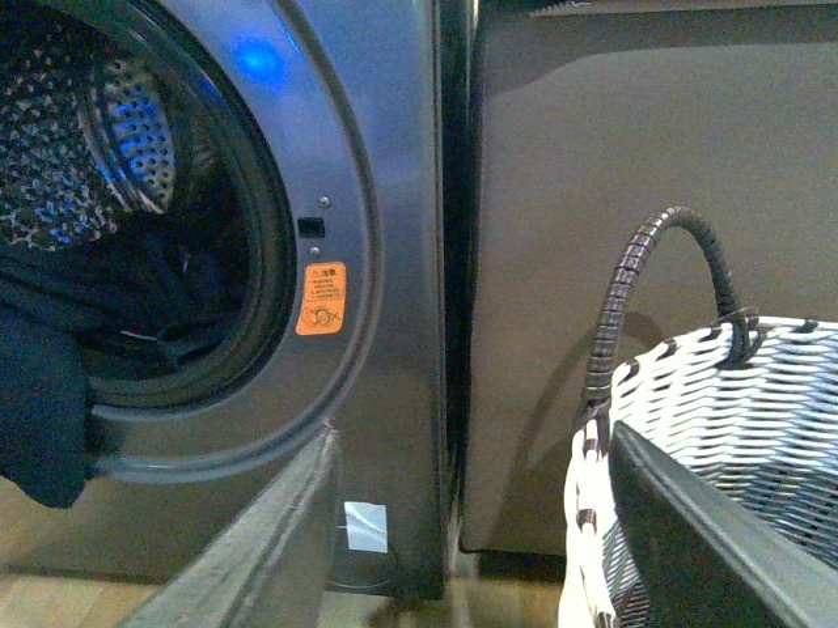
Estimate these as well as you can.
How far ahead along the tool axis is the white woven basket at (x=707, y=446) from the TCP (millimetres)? The gripper's remaining advance to be level with the white woven basket at (x=707, y=446) is 194 mm.
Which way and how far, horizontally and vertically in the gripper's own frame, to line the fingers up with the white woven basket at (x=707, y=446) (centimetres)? To center the white woven basket at (x=707, y=446) on the tool axis, the gripper moves 19.3 cm to the right and 18.8 cm down.
